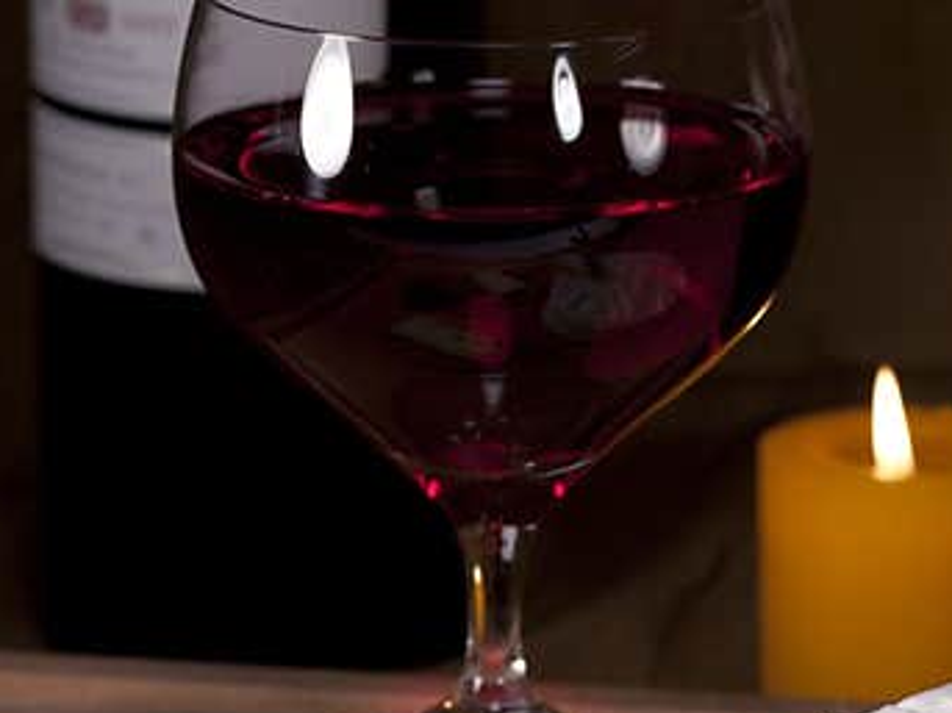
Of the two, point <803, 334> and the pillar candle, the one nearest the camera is the pillar candle.
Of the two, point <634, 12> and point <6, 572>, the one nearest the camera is point <634, 12>.
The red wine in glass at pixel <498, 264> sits 34.6 in from the camera.
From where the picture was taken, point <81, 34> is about 39.7 in away.
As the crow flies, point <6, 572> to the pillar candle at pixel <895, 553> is 8.9 in.
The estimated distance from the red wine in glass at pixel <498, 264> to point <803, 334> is 12.4 in.
